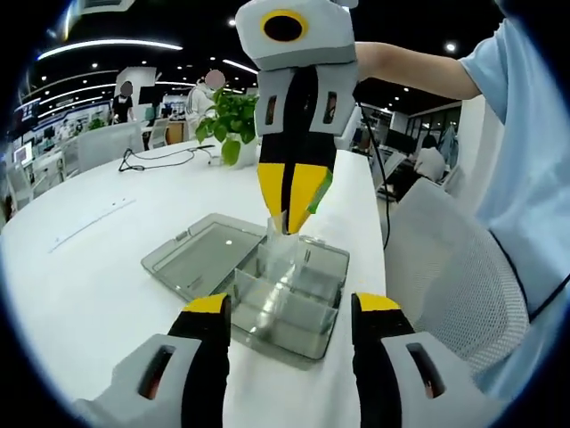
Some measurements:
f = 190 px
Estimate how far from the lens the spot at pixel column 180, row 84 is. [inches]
~141.4 inches

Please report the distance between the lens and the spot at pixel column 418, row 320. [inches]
~7.4 inches

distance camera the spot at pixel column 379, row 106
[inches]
~178.3 inches

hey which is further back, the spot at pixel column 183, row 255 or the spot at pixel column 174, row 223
The spot at pixel column 174, row 223

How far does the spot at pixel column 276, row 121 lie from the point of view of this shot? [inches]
~4.7 inches

